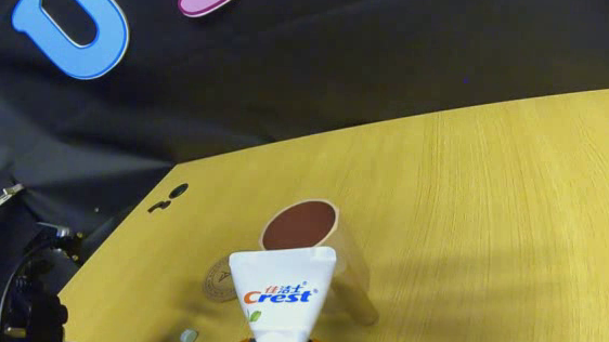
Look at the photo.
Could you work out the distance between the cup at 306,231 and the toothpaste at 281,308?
16.1 cm
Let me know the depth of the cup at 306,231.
29.9 cm
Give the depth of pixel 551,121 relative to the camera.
38.9 cm
